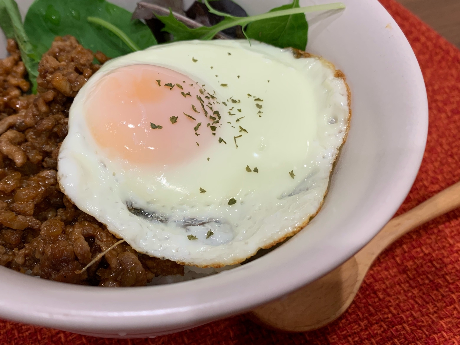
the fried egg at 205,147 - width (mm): 92
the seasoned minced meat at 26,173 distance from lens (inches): 6
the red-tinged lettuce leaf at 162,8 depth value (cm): 18
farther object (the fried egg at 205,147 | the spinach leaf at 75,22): spinach leaf
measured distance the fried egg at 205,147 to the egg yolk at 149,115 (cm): 2
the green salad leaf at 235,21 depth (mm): 173
